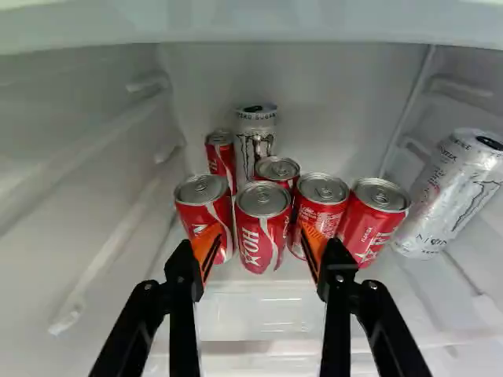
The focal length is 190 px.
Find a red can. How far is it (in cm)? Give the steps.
Location: (378, 207)
Endpoints: (348, 204), (390, 235)
Apparent size = √((390 − 348)² + (235 − 204)²) = 52 px
Actual size ≈ 5.1 cm
Depth = focal length × actual size ÷ apparent size = 190 × 5.1 ÷ 52 = 18.6 cm
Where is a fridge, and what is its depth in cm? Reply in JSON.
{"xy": [115, 86], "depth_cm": 17.8}
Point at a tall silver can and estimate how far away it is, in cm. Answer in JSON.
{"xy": [461, 176], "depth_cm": 16.9}
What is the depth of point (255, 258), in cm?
20.6
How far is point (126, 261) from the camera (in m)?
0.187
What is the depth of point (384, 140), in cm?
33.2
